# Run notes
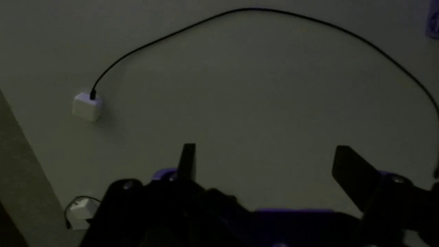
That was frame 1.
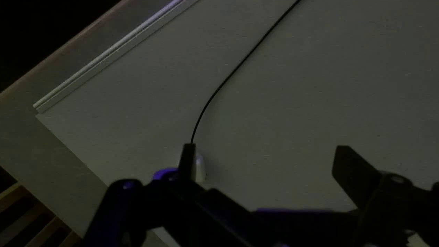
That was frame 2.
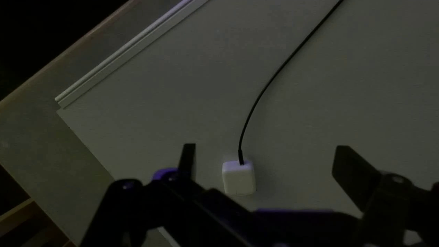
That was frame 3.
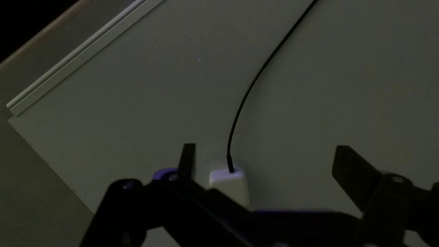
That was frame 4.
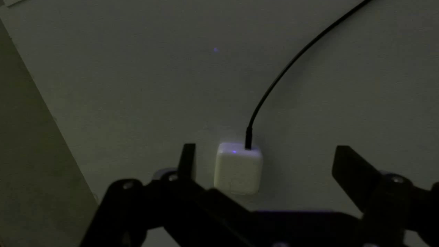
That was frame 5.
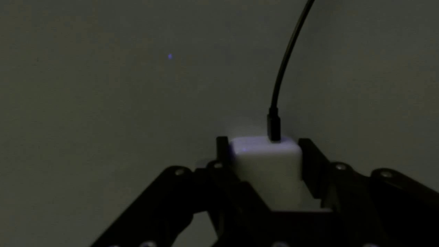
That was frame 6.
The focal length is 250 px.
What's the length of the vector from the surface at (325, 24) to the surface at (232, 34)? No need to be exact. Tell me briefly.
Looks like 60 mm.
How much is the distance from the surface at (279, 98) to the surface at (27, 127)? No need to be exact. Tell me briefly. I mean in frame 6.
Close to 166 mm.
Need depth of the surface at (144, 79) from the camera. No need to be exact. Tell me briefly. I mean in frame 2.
The depth is 401 mm.
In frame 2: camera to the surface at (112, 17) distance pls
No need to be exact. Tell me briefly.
Estimated at 366 mm.
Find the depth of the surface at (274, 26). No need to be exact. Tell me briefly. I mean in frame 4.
285 mm or so.
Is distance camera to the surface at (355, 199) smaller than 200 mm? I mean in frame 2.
yes
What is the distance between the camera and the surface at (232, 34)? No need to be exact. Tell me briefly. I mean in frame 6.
Its depth is about 160 mm.
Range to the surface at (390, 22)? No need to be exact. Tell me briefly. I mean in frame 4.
The camera is 284 mm from the surface at (390, 22).
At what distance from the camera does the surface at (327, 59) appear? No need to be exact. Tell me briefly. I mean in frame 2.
378 mm from the camera.
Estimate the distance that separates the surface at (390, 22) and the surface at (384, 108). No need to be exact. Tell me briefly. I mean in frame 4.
About 99 mm, straight-line.
